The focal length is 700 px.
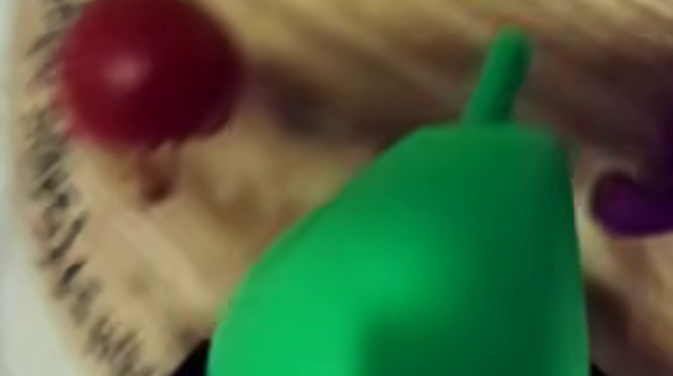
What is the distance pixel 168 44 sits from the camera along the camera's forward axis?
0.182m

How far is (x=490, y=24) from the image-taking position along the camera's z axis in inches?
7.47

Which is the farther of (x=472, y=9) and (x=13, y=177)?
(x=13, y=177)

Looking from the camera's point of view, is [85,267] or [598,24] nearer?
[598,24]

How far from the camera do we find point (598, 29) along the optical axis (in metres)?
0.179

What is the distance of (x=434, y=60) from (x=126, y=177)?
0.113 metres

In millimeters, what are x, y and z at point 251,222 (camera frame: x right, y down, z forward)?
(-28, 11, 226)

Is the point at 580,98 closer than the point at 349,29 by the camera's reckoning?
Yes

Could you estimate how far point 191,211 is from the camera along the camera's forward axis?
9.13 inches

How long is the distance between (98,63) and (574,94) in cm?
13.1

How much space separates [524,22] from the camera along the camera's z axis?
18.6 cm

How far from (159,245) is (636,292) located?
0.513 feet

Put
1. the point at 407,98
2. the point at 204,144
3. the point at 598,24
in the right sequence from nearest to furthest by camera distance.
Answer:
the point at 598,24 → the point at 407,98 → the point at 204,144

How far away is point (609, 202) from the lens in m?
0.180

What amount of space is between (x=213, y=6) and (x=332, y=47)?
42mm

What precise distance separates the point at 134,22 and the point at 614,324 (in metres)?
0.161

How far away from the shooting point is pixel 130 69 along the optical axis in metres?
0.180

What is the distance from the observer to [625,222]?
0.177m

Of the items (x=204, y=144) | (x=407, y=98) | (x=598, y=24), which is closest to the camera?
(x=598, y=24)

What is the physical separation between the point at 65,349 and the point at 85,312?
1.58 inches

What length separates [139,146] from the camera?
197mm

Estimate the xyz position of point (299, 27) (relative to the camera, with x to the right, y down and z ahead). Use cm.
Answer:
(-1.2, -4.9, 21.0)

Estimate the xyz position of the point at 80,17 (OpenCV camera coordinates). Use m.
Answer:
(-0.073, -0.048, 0.183)
